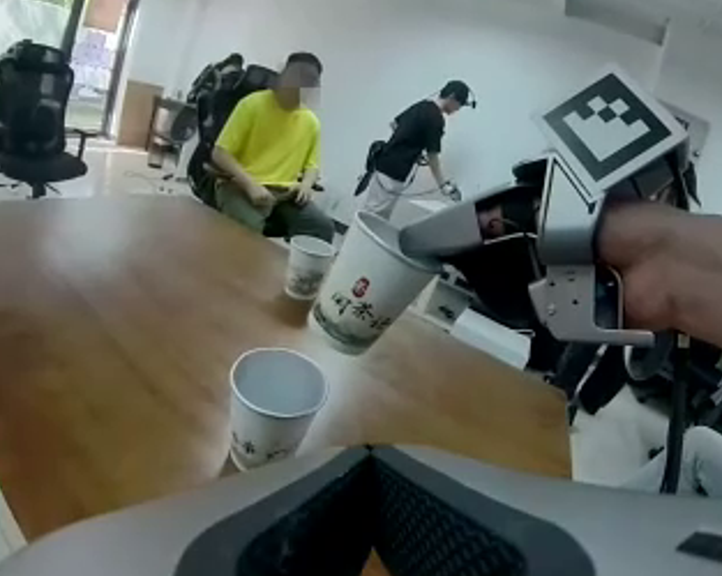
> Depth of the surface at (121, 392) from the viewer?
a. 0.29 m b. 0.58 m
a
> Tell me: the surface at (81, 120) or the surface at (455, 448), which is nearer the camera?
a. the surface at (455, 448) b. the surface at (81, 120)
a
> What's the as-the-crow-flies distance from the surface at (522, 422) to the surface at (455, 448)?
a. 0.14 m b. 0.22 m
a
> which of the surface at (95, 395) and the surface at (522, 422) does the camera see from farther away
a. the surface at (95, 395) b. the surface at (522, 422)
b
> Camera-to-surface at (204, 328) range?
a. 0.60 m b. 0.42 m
b
